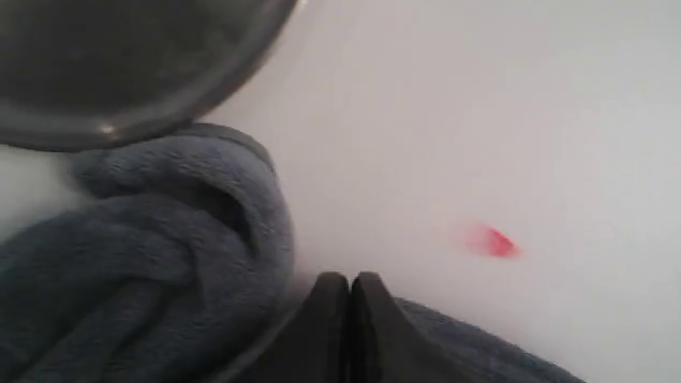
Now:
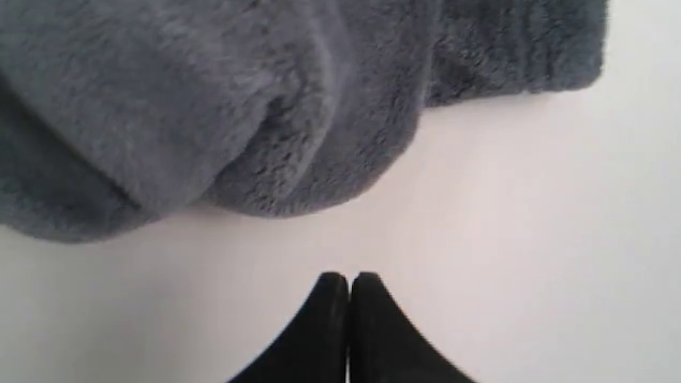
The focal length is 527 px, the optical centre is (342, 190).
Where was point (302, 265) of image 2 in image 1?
out of view
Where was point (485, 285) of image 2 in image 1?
out of view
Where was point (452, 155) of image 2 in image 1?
out of view
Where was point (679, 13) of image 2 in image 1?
out of view
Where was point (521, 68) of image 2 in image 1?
out of view
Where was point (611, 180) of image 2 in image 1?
out of view
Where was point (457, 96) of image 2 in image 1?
out of view
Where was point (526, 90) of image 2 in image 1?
out of view
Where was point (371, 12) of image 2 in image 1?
out of view
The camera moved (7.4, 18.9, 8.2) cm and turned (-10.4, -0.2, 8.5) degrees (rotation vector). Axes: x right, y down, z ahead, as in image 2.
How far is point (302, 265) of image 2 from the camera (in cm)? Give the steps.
Same point in image 1: out of view, so can't triangulate
Depth by eye ≈ 22.1 cm
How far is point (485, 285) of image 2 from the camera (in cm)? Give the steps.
Same point in image 1: out of view, so can't triangulate
Depth by eye ≈ 21.9 cm
